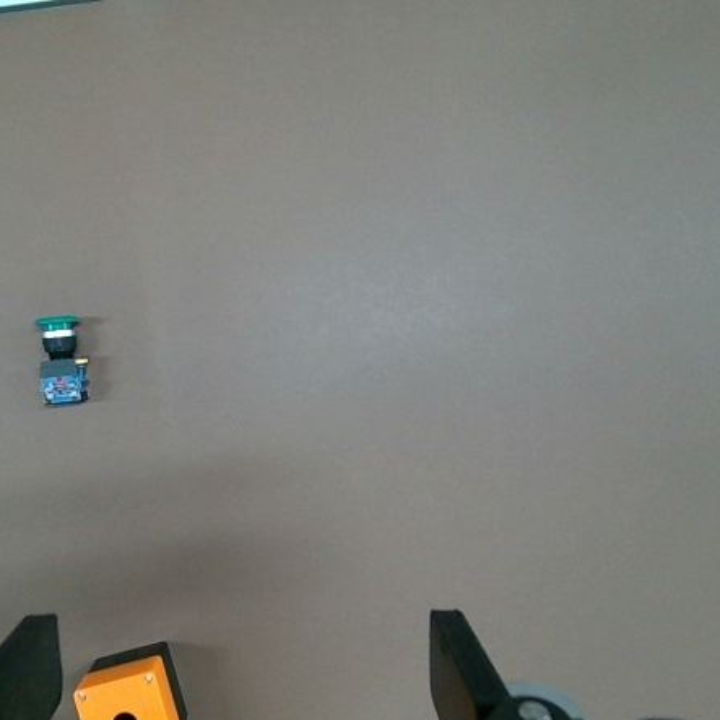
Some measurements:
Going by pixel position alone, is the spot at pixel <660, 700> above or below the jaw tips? below
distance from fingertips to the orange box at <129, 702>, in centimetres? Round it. 44 cm
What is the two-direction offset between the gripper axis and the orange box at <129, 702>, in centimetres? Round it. left by 12 cm, down by 25 cm
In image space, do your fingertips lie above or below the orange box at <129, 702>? above
